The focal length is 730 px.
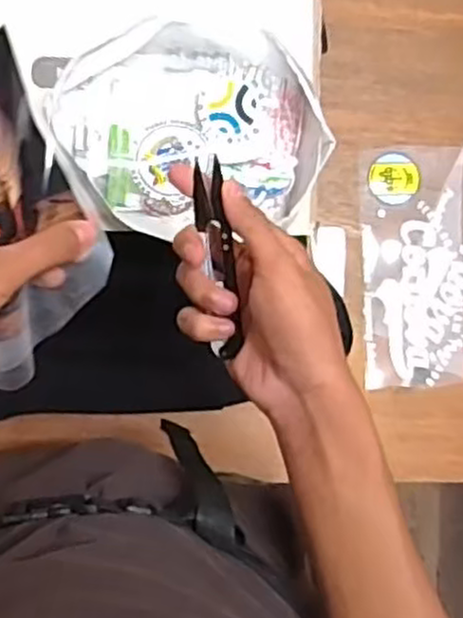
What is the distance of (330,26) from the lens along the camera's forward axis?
76.3cm

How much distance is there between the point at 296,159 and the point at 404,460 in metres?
0.382

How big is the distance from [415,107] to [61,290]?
20.20 inches

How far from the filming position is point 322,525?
42.2 centimetres

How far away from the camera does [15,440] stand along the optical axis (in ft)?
2.317

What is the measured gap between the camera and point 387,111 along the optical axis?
0.786m

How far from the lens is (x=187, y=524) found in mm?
436

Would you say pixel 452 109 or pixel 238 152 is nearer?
pixel 238 152

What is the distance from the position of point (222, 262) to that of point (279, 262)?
0.171ft

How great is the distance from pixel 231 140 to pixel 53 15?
17.7cm

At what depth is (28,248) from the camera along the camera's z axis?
1.223 ft

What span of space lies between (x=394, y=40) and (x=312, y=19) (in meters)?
0.223

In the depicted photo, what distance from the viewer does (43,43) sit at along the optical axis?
0.570 metres

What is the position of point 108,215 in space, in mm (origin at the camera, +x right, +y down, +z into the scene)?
(-89, -68, 522)

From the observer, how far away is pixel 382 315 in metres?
0.780

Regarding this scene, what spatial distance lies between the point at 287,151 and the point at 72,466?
0.945 feet

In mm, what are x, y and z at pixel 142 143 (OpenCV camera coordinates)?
(-67, -123, 542)

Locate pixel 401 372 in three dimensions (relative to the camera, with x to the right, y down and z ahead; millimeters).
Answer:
(174, 65, 781)

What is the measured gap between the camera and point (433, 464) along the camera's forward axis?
80.2 centimetres
